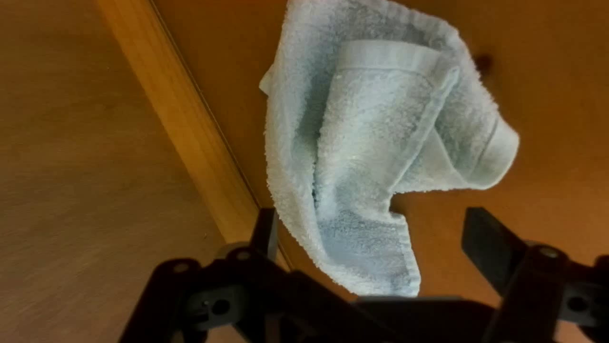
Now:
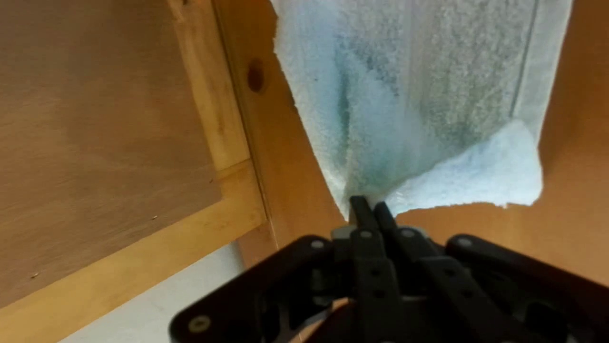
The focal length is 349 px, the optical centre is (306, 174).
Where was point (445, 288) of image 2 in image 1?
on the gripper
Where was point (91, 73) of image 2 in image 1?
out of view
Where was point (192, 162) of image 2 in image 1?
out of view
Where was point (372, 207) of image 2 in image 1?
on the gripper
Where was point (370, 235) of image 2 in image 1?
on the gripper
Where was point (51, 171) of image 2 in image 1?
out of view
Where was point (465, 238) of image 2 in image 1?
on the gripper
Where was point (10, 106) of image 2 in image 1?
out of view
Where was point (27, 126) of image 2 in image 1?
out of view
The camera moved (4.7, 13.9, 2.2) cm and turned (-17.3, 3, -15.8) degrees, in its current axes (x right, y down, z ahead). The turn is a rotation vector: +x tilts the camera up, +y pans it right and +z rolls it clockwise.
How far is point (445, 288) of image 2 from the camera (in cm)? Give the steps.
In image 1: it moves with the camera, so can't triangulate
Depth ≈ 9.1 cm
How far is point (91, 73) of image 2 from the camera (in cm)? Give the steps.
In image 1: out of view, so can't triangulate
Depth ≈ 24.7 cm
